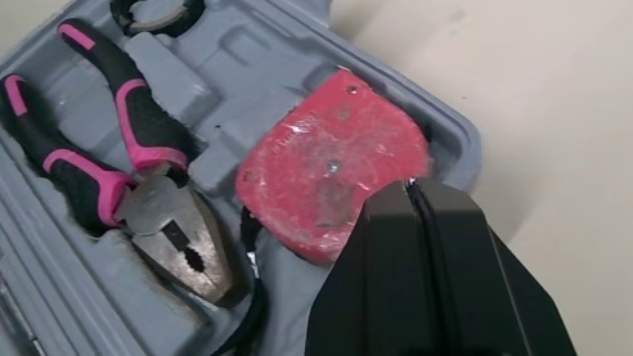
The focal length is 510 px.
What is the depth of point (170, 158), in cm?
18.4
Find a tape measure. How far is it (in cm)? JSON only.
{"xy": [326, 175], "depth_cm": 15.8}
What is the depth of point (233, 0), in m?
0.221
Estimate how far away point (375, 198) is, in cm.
8.4
